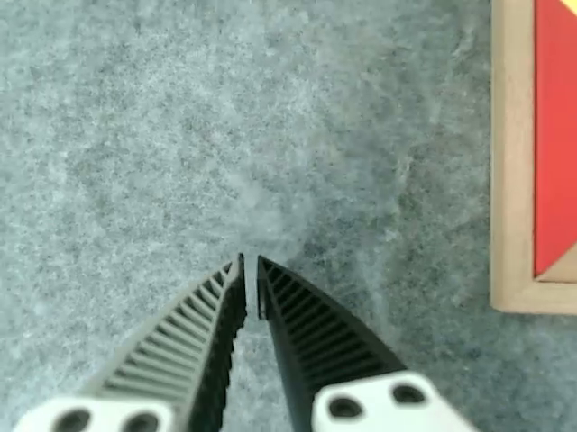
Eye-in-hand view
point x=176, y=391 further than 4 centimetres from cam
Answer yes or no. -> yes
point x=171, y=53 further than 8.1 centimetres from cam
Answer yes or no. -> yes
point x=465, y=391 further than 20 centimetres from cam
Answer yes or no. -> no
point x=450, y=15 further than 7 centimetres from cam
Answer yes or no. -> yes
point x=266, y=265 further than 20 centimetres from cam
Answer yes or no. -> no
